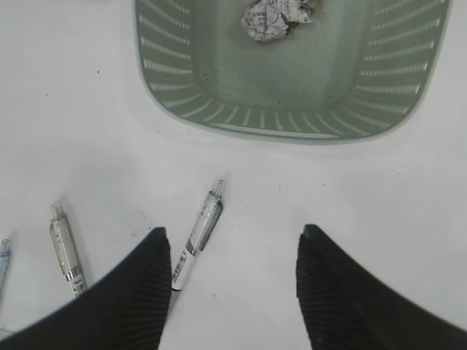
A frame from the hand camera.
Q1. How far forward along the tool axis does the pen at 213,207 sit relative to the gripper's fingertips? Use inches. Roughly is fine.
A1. Close to 5 inches.

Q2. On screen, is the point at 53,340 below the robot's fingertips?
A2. Yes.

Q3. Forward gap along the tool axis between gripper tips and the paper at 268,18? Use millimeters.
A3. 161 millimeters in the pointing direction.

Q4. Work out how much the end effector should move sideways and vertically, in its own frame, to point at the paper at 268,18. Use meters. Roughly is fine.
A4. Move the gripper 0.03 meters right and 0.06 meters up.

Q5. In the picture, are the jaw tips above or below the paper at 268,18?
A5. In the picture, the jaw tips are below the paper at 268,18.

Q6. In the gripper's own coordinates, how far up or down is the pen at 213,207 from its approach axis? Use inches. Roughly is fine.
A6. The TCP, moving up or down in the tool frame to center on the pen at 213,207, needs to go 3 inches down.

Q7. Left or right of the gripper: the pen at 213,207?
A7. Left.

